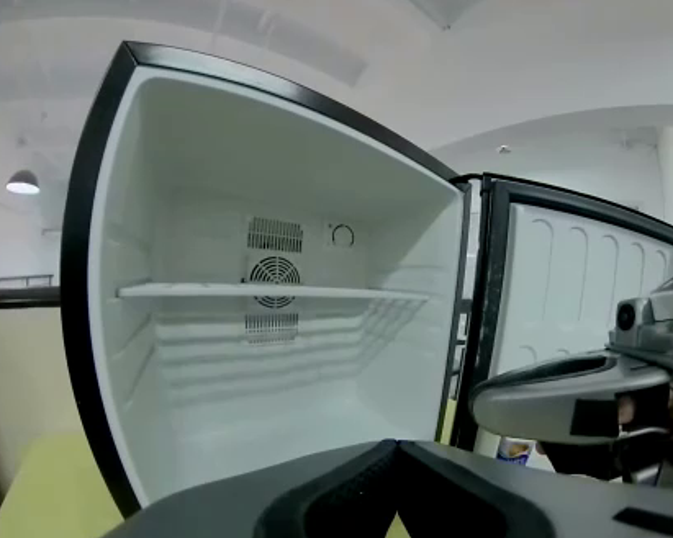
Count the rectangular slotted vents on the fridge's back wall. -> There are two rectangular slotted vents.
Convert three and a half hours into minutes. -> Three and a half hours is 210 minutes.
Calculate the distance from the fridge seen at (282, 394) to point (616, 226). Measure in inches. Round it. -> 24in
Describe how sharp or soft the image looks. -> Slightly soft and grainy
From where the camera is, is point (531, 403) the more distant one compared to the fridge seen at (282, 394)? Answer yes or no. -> no
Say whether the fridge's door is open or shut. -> Wide open
